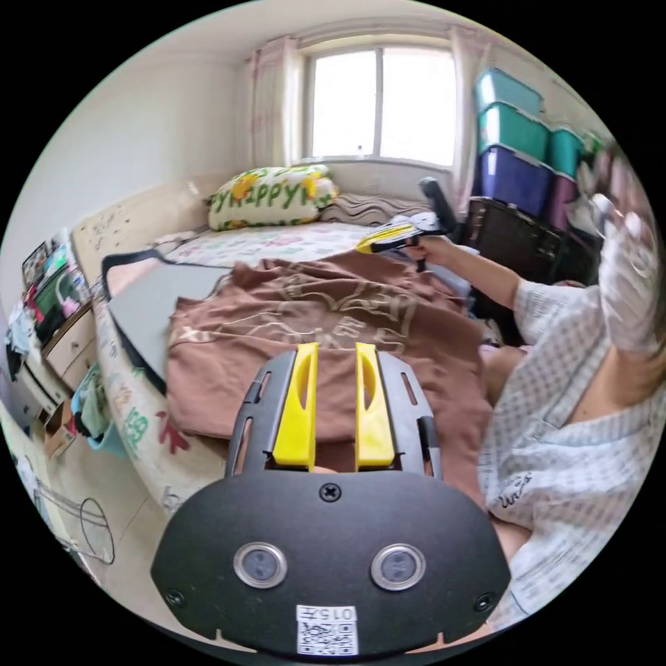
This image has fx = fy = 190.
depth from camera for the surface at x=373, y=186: About 1.49 m
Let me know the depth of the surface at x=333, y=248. About 0.91 m
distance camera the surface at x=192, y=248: About 1.20 m
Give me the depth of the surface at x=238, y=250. About 0.98 m
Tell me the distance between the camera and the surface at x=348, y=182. About 1.53 m
